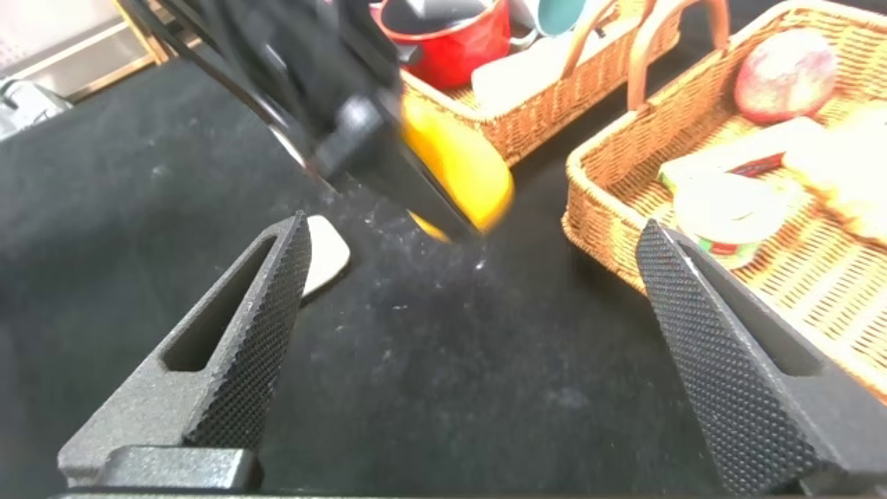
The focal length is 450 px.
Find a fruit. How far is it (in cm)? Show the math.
Pixel: (786, 78)
Endpoints: (776, 34), (794, 117)
Apparent size = √((794 − 776)² + (117 − 34)²) = 85 px
True size ≈ 7.0 cm
Depth = focal length × true size ÷ apparent size = 450 × 7.0 ÷ 85 = 37.1 cm
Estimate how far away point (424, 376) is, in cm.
32.4
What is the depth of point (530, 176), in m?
0.42
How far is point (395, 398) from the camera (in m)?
0.32
